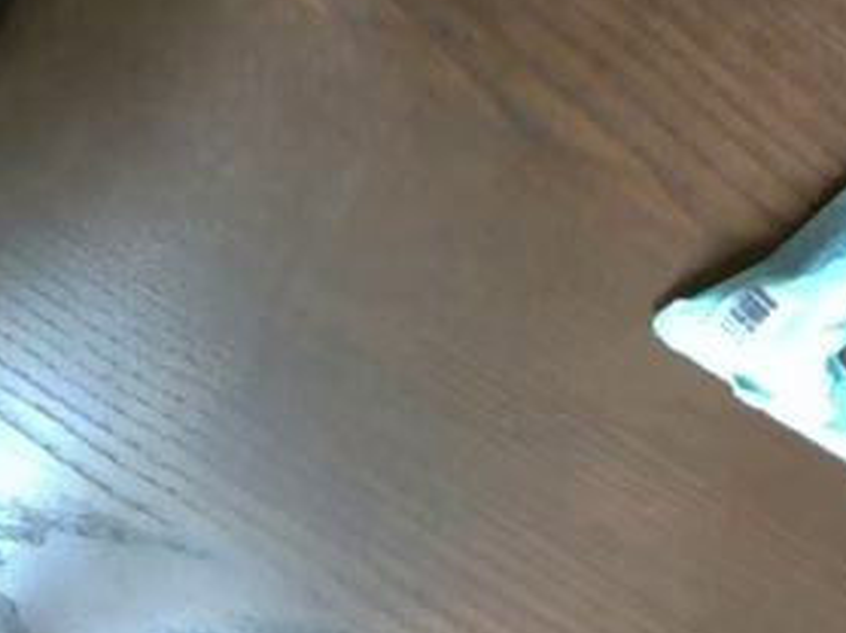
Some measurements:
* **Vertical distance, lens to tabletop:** 350 mm
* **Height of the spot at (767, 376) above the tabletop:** 37 mm
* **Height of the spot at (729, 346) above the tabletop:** 29 mm
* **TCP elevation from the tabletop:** 257 mm
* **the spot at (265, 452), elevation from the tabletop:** 0 mm
